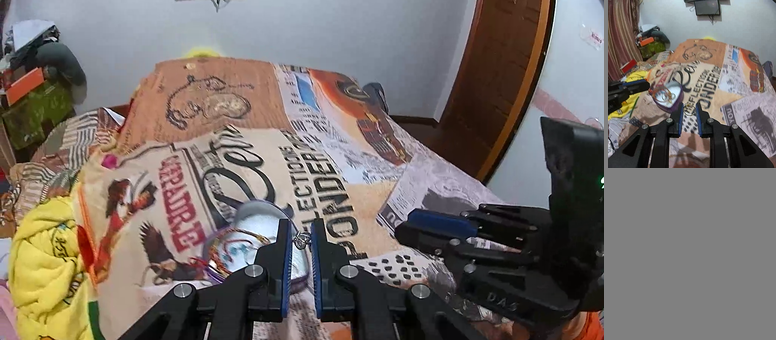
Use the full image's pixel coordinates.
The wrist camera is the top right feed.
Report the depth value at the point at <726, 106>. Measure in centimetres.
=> 21.3 cm
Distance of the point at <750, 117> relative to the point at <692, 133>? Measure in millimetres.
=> 177 mm
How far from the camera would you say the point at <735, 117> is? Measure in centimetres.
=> 19.1 cm
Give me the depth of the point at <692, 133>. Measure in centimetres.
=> 17.5 cm
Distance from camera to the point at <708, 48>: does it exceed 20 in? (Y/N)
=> Y
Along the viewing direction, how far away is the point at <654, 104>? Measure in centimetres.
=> 23.9 cm
